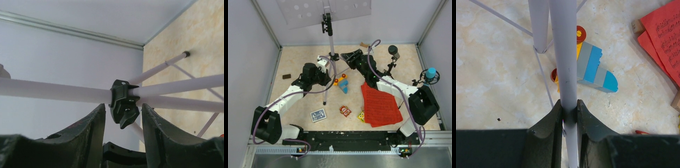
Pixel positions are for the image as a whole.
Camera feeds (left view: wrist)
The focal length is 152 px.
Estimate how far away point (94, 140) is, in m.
0.093
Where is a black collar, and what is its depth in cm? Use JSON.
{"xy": [121, 94], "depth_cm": 18.3}
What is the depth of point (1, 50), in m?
0.605
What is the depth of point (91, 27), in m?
0.687
